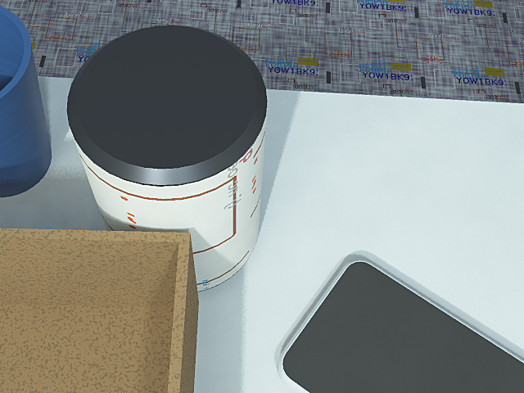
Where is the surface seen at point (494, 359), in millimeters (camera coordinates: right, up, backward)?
(106, -74, -310)

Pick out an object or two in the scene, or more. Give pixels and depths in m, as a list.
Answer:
- can (175, 141): 0.240 m

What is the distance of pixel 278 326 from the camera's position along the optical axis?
32.2 centimetres

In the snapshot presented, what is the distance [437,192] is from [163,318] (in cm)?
15.7

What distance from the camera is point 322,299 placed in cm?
32.1

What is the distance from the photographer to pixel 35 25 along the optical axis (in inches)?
49.37

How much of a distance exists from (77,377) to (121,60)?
0.469 ft

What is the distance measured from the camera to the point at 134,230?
27.2 centimetres

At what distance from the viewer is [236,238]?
297 millimetres

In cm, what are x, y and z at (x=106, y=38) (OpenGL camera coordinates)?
(-28.5, 28.9, -124.6)

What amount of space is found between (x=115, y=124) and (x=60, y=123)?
0.478 feet

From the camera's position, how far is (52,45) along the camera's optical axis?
1233 mm

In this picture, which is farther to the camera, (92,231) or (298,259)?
(298,259)

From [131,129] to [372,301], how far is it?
14.6 cm

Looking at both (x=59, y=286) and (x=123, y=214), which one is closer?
(x=123, y=214)

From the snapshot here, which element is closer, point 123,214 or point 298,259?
point 123,214

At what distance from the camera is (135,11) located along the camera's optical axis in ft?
4.203

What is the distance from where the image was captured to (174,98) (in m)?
0.249
